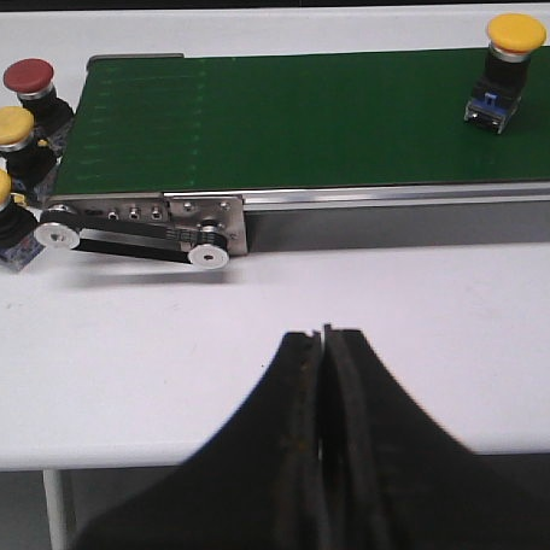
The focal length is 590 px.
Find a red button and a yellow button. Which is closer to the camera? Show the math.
Red button: at (27, 76), depth ~ 46.6 cm
Yellow button: at (515, 31), depth ~ 39.5 cm
Compare the depths: 39.5 < 46.6
Answer: yellow button
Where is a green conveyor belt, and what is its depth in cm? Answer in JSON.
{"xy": [167, 124], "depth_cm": 44.0}
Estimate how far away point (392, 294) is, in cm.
43.2
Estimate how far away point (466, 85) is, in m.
0.47
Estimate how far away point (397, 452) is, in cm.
7.4
